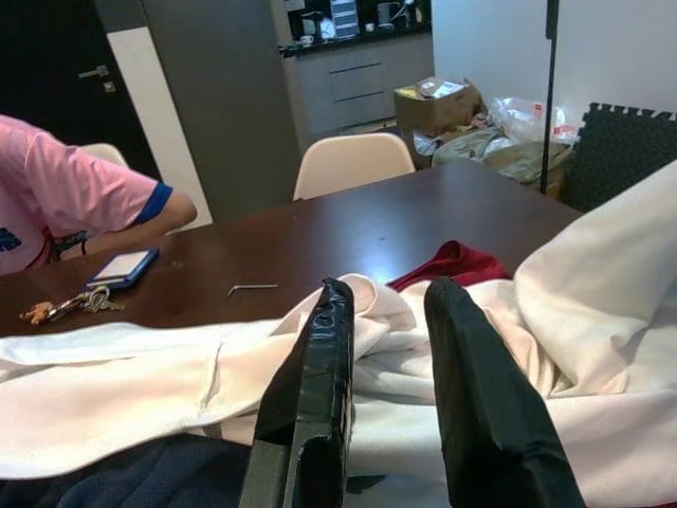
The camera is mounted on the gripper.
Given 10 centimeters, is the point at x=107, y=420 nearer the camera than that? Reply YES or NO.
NO

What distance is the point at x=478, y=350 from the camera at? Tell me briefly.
The depth is 7.3 centimeters.

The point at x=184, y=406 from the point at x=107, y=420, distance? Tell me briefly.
roughly 2.9 centimeters

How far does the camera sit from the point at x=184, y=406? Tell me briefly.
That's 16.8 centimeters.

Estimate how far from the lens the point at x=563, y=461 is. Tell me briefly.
It's roughly 6.4 centimeters from the lens.

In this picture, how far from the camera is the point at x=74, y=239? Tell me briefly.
Depth: 77.5 centimeters.

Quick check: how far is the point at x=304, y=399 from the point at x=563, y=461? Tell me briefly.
~4.0 centimeters

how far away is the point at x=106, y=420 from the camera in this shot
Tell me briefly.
The point at x=106, y=420 sits about 16.5 centimeters away.

